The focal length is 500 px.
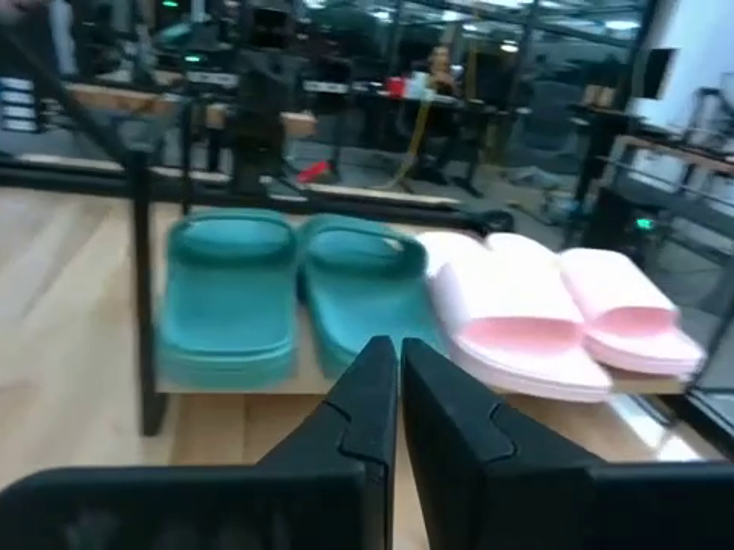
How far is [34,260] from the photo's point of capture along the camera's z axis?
48.4 cm

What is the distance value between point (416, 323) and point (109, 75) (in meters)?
1.87

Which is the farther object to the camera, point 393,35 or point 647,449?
point 393,35

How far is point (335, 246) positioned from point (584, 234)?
3.70 meters

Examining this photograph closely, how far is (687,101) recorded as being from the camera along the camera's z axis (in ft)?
12.80

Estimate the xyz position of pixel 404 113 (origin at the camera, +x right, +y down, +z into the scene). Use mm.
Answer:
(344, -1496, 4616)

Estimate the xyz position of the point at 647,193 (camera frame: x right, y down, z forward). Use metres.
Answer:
(1.878, -0.548, 3.339)

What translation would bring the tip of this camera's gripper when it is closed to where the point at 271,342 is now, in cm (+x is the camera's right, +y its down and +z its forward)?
(-6.4, 2.1, 17.4)

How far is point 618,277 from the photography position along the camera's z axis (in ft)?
1.36

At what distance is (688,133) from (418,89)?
209.2 cm

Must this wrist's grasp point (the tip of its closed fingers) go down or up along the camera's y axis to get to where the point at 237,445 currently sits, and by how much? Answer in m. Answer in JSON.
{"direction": "down", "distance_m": 0.091}

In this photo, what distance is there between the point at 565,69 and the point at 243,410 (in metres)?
5.15

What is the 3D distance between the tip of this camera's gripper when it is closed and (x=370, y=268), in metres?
0.30

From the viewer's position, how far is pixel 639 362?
1.194 ft

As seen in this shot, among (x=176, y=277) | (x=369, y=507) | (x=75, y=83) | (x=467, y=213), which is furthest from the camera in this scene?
(x=75, y=83)

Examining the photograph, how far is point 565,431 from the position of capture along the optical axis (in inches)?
14.90

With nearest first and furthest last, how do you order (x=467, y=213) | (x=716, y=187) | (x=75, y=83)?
(x=467, y=213)
(x=75, y=83)
(x=716, y=187)

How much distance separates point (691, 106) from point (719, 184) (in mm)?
1078

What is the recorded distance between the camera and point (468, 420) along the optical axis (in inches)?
2.78

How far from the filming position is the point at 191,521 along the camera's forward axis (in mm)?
36

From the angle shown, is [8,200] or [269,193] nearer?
[8,200]

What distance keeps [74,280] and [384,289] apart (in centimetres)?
29.9

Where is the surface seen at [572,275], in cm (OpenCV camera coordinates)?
(17.1, 0.1, 41.7)

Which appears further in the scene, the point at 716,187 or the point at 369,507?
the point at 716,187

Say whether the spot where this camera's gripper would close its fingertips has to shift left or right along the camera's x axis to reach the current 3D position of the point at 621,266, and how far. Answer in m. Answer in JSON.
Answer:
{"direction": "right", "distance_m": 0.211}

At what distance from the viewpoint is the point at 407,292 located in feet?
1.28

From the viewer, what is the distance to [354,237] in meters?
0.43
